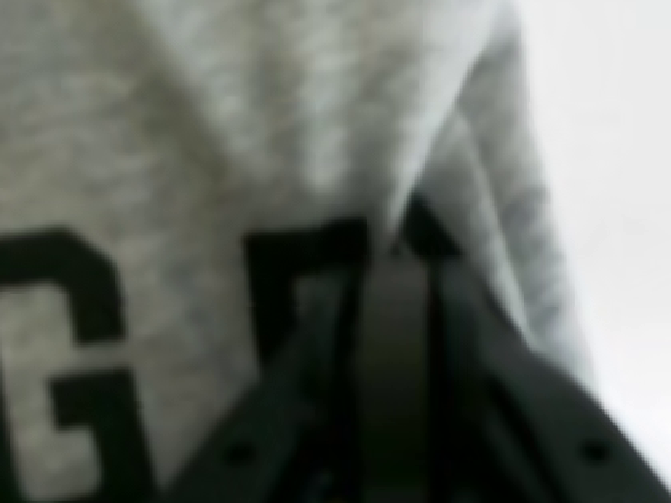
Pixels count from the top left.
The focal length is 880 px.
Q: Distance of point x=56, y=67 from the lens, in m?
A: 0.120
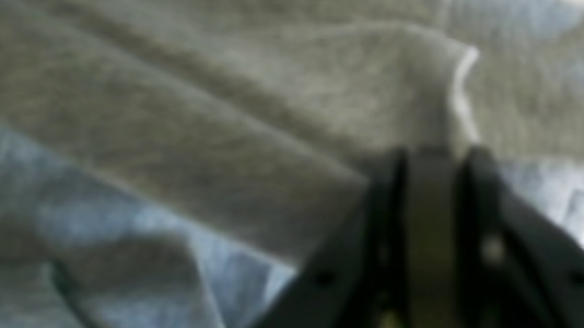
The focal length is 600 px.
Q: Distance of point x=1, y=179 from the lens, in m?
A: 0.180
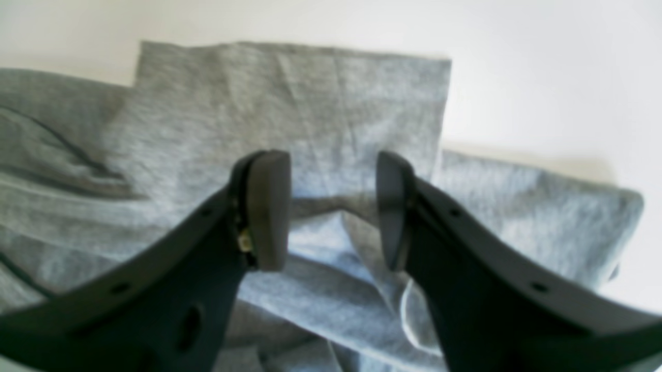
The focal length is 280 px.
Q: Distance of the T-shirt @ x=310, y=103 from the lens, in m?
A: 0.167
